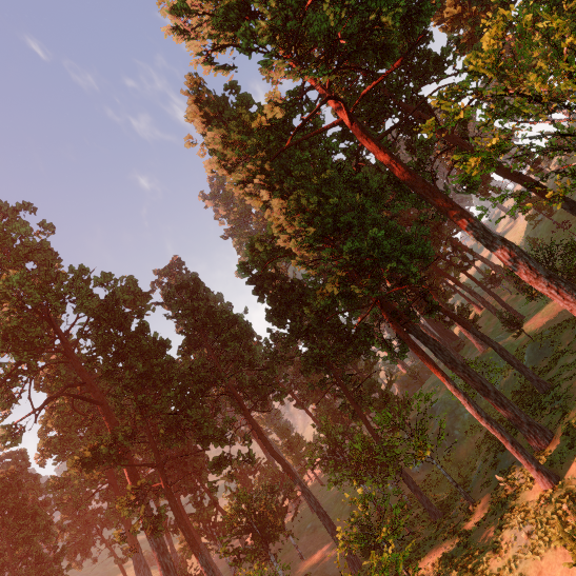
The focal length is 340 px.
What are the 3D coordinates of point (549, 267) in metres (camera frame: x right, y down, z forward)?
(19.95, -1.58, 25.96)

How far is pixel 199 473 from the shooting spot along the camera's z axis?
131ft

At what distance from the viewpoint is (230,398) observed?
3560 cm

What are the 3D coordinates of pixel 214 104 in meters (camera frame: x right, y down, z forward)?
(-6.40, -15.91, 28.58)

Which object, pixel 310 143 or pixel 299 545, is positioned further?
pixel 299 545

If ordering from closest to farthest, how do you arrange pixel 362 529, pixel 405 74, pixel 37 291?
pixel 362 529
pixel 405 74
pixel 37 291

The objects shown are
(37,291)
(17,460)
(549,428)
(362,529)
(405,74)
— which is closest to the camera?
(549,428)

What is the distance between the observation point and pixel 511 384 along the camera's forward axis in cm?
3131

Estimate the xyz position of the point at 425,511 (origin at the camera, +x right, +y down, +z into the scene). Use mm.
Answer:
(10773, 17417, 27119)

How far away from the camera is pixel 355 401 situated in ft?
103

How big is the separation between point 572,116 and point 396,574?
26.8 meters

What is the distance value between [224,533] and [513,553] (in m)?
36.7

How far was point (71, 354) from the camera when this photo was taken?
3593cm

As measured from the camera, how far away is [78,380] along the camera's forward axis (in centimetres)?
4378

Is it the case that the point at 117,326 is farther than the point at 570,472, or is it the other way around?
the point at 117,326

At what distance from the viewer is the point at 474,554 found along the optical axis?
1695 centimetres

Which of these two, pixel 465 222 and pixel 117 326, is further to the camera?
pixel 117 326

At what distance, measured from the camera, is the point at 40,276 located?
35.3 m

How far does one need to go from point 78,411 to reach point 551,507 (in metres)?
41.7

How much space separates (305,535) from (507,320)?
3199 cm

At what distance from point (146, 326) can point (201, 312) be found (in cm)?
575

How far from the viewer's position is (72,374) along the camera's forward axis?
43616 millimetres

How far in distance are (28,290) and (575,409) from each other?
142ft
